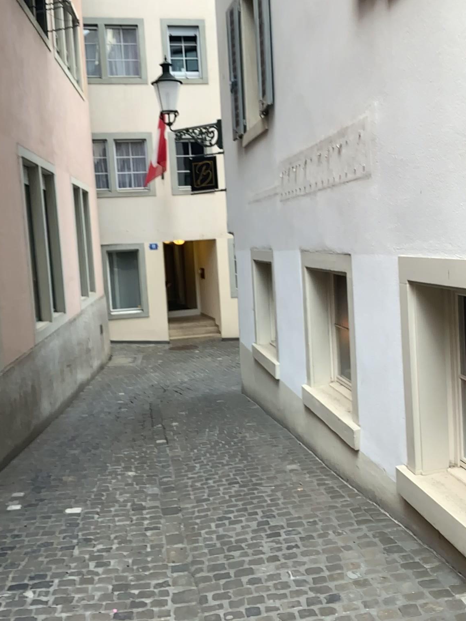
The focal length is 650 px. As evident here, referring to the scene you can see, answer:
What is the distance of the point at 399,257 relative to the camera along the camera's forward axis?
3.26 meters

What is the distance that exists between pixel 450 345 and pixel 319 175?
1706mm

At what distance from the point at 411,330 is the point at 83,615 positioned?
2.08 metres

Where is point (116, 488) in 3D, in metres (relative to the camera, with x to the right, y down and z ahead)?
(-0.86, 1.31, 4.84)

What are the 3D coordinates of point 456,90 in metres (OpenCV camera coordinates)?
(0.92, -0.91, 2.63)

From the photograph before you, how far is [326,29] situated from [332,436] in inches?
111

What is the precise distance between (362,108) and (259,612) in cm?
272

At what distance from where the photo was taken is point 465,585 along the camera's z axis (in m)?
2.91

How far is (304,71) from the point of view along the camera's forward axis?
460cm

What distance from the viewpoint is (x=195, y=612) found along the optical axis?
2919 mm

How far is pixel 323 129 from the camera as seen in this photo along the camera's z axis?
173 inches

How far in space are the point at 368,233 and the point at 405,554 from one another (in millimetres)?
1750

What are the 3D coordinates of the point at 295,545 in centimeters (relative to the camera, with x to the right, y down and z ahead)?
(34, 126, 353)

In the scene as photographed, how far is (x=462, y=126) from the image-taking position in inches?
103

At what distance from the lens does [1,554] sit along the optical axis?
3688mm

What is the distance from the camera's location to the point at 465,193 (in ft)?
8.69

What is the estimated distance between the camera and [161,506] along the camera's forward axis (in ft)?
14.3
